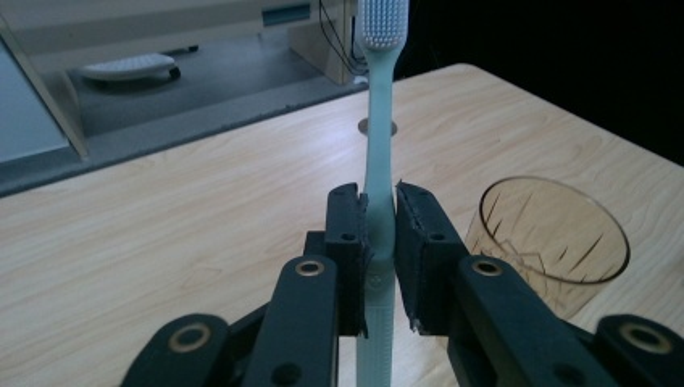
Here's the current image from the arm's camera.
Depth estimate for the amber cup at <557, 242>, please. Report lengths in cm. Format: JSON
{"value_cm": 23.2}

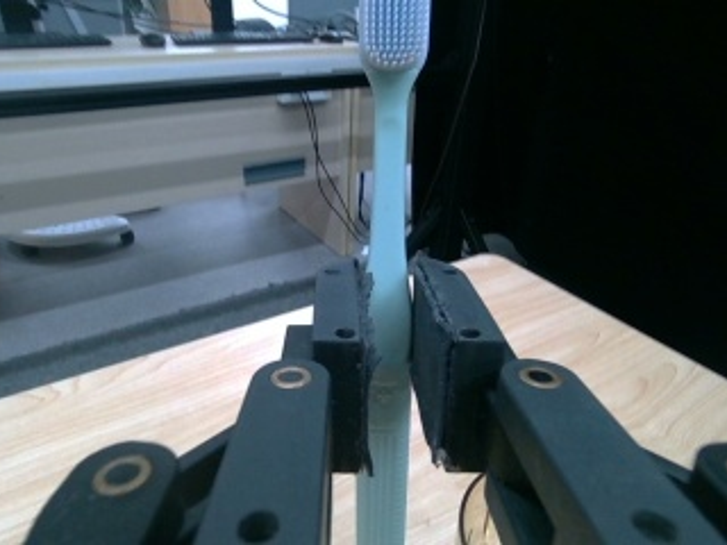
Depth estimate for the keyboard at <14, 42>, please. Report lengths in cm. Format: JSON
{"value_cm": 124.5}

